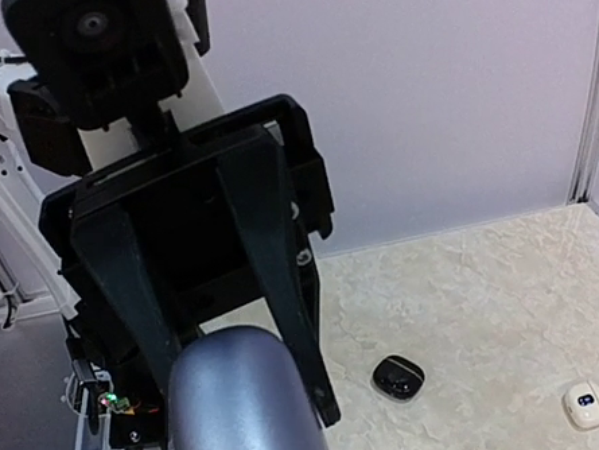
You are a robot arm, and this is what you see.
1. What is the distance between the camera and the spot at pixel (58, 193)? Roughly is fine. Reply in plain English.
The camera is 15 cm from the spot at pixel (58, 193).
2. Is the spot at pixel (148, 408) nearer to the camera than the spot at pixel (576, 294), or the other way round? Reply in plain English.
the spot at pixel (148, 408)
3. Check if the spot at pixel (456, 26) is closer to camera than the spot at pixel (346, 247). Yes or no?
yes
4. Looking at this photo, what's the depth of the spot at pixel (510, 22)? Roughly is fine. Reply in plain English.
57 cm from the camera.
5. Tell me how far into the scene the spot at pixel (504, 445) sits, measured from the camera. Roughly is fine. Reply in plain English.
Roughly 40 cm from the viewpoint.
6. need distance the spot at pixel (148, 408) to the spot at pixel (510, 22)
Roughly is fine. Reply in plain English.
The distance is about 69 cm.
